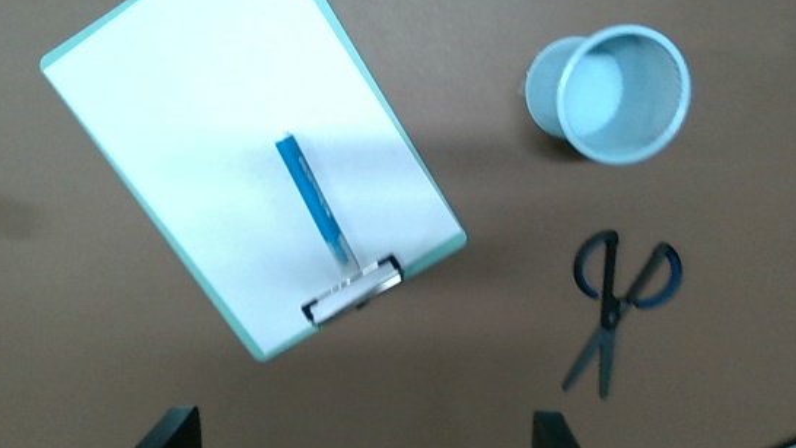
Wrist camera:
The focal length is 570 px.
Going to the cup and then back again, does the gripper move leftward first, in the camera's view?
No.
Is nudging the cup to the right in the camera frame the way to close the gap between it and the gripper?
No.
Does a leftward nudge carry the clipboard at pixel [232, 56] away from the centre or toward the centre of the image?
Away from the centre.
